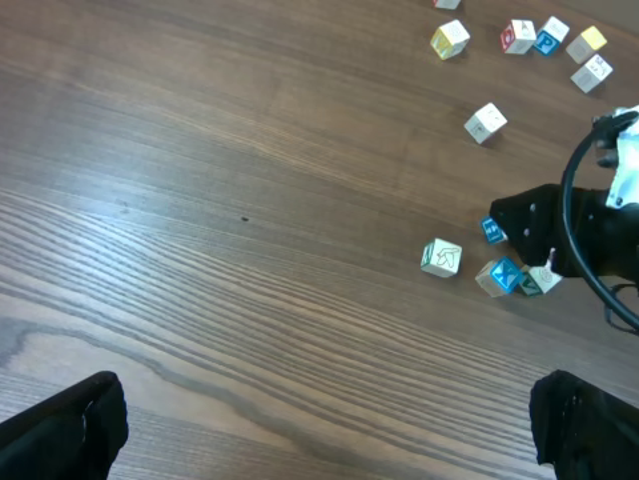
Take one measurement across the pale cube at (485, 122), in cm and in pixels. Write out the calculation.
Physical span: about 3.9 cm
Edge pixels: (472, 134), (499, 111)
Span in pixels = sqrt((499 - 472)^2 + (134 - 111)^2) = 35 px
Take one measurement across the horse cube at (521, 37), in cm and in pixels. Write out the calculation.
Physical span: about 4.2 cm
Edge pixels: (501, 37), (535, 37)
Span in pixels = 535 - 501 = 34 px
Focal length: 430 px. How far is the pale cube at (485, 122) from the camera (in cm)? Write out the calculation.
Depth = focal length * physical span / span in pixels = 430 * 3.9 / 35 = 47.9 cm
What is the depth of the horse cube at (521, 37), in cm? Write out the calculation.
Depth = focal length * physical span / span in pixels = 430 * 4.2 / 34 = 53.1 cm
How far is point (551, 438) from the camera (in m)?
0.092
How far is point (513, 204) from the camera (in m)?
0.372
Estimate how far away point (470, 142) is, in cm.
52.0
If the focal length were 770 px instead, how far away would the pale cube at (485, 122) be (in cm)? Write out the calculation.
Depth = focal length * physical span / span in pixels = 770 * 3.9 / 35 = 85.8 cm
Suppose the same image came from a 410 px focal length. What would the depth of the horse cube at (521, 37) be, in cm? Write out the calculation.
Depth = focal length * physical span / span in pixels = 410 * 4.2 / 34 = 50.6 cm
